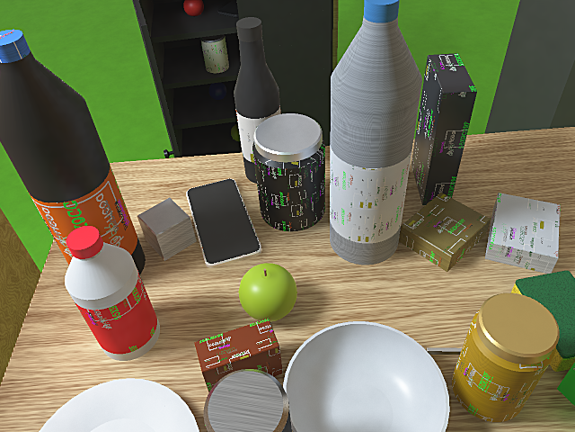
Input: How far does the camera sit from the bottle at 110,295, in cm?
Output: 48.4 centimetres
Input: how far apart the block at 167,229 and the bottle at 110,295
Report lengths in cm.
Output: 16.1 centimetres
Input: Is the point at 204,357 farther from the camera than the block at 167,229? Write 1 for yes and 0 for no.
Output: 0
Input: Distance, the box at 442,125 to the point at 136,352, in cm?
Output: 43.5 centimetres
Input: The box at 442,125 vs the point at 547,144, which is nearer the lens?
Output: the box at 442,125
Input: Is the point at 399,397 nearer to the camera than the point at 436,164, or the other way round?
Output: the point at 399,397
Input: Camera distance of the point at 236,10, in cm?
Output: 154.9 centimetres
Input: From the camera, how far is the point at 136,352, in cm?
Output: 55.5 centimetres
